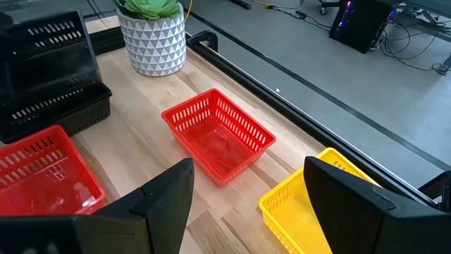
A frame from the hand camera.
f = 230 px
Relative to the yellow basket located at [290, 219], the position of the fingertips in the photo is higher.
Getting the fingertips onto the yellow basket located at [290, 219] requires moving 0.07 m to the right, 0.18 m down and 0.16 m forward.
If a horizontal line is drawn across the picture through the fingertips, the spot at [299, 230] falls below it.
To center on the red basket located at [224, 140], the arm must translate left.
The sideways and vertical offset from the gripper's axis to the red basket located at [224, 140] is 0.02 m to the left and 0.11 m down.
